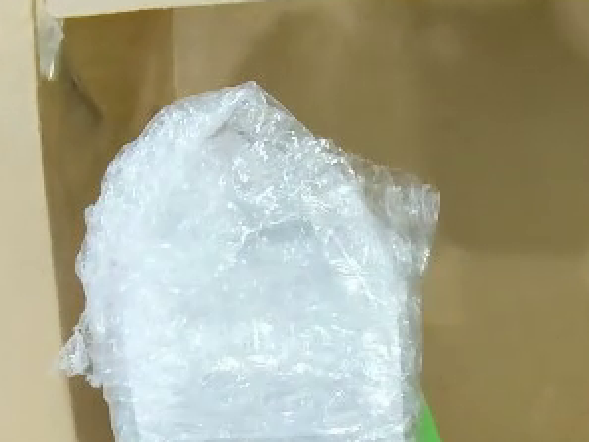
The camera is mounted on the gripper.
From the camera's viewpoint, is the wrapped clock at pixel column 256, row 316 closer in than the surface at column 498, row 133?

Yes.

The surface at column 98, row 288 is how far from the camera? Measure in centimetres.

It's about 11 cm away.

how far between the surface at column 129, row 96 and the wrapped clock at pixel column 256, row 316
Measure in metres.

Estimated: 0.12 m.

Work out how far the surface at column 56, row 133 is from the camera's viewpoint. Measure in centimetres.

It's 17 cm away.

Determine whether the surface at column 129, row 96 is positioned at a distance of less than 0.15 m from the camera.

No.

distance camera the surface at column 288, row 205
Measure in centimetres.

The depth is 10 cm.

